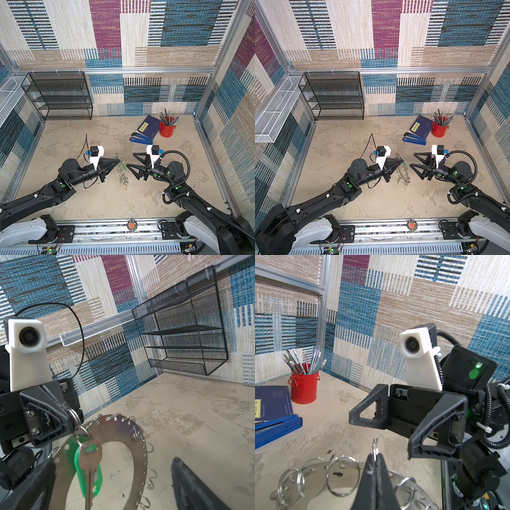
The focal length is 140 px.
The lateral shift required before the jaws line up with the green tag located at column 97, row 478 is 13 millimeters left.
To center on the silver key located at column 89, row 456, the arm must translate left.
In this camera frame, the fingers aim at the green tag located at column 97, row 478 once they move down.
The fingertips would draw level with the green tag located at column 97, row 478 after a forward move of 17 millimeters.
